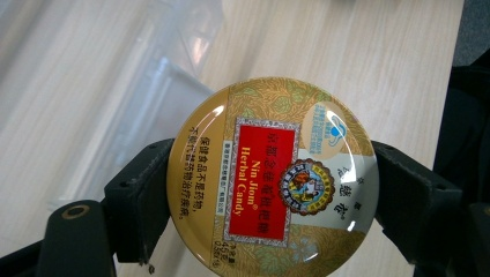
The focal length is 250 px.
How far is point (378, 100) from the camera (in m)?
0.241
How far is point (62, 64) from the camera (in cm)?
24.0
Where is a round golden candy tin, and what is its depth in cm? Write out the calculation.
Location: (273, 188)
Endpoints: (168, 176), (377, 176)
Span in pixels = 377 − 168 = 209 px
Real span ≈ 6.7 cm
Depth = focal length × real span / span in pixels = 250 × 6.7 / 209 = 8.0 cm
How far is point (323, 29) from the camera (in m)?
0.256
